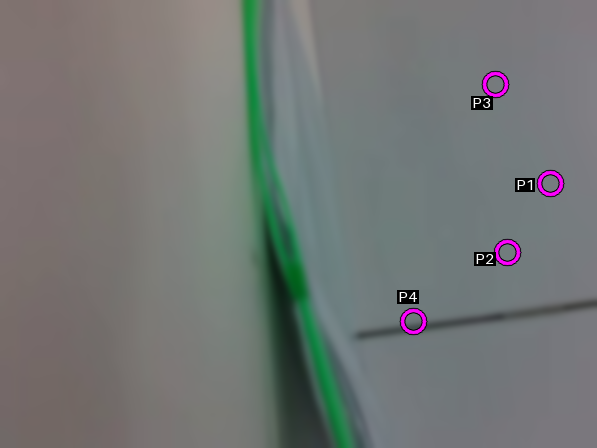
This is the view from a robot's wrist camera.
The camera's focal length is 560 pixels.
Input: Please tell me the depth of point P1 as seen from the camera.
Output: 46.2 centimeters
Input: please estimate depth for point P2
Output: 45.9 centimeters
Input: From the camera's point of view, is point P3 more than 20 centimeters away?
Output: yes
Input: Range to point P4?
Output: 46.5 centimeters
